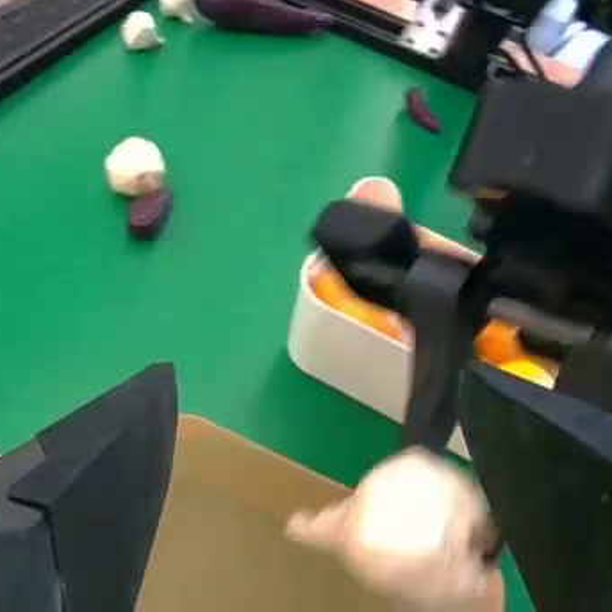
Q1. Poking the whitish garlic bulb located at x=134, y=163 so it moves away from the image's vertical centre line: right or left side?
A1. right

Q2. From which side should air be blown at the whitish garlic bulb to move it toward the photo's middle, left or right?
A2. left

